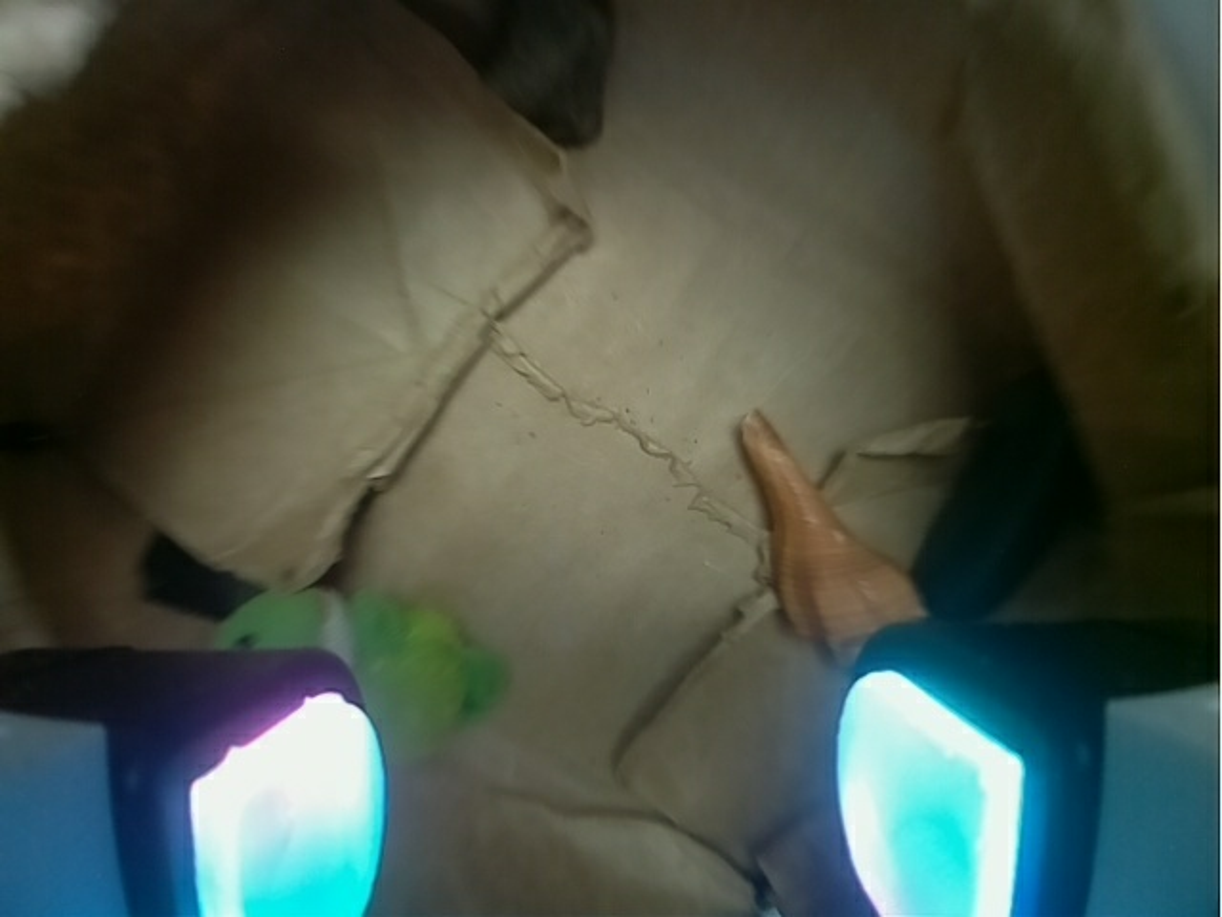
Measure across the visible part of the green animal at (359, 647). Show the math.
Actual size ≈ 6.3 cm
Endpoints: (274, 593), (473, 721)
Size in pixels = sqrt((473 - 274)^2 + (721 - 593)^2) = 237 px
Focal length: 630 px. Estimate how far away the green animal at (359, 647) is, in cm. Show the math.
Depth = focal length * actual size / size in pixels = 630 * 6.3 / 237 = 16.7 cm
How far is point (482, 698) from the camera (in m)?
0.175
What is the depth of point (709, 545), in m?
0.182
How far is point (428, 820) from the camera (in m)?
0.186
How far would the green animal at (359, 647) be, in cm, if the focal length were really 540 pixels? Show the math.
Depth = focal length * actual size / size in pixels = 540 * 6.3 / 237 = 14.4 cm
